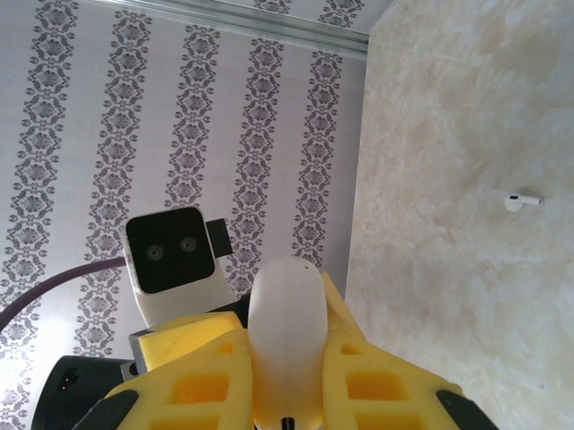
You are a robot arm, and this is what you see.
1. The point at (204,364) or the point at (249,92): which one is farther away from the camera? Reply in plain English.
The point at (249,92), I'd say.
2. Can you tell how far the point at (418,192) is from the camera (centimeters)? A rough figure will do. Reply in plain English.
It's roughly 48 centimetres from the lens.
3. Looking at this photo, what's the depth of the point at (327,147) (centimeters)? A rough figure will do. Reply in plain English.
77 centimetres from the camera.
